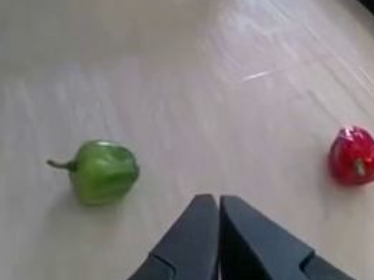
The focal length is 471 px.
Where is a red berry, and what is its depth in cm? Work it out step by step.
Pixel: (355, 156)
Opposite edges: (356, 126), (356, 185)
Size in pixels = 185 − 126 = 59 px
Physical size ≈ 3.7 cm
Depth = focal length × physical size ÷ size in pixels = 471 × 3.7 ÷ 59 = 29.5 cm
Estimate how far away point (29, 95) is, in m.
0.28
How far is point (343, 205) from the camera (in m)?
0.27
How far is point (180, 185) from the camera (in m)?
0.26
